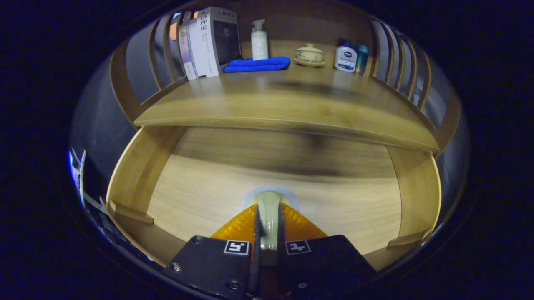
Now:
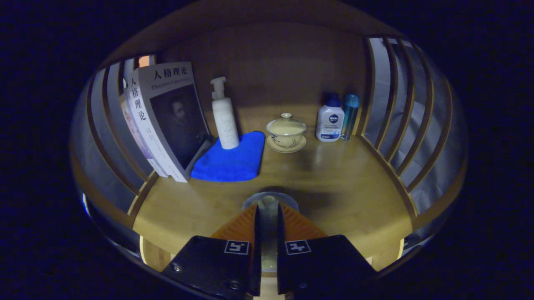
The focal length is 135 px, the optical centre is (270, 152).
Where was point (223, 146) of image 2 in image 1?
[255, 60]
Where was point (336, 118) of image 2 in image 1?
[350, 54]
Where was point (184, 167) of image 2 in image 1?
[220, 64]
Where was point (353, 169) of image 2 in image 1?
[366, 85]
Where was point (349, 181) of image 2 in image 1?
[362, 87]
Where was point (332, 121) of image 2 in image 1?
[347, 55]
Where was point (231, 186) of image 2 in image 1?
[261, 73]
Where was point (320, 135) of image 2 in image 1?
[338, 64]
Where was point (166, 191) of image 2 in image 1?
[192, 85]
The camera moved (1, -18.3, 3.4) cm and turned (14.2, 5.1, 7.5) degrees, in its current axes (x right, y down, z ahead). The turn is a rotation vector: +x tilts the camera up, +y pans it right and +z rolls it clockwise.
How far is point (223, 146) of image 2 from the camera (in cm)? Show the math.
In image 1: (255, 60)
Lens distortion: too large to triangulate
Depth by eye ~ 29.6 cm
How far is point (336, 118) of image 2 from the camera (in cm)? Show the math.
In image 1: (350, 54)
Lens distortion: too large to triangulate
Depth by eye ~ 27.2 cm
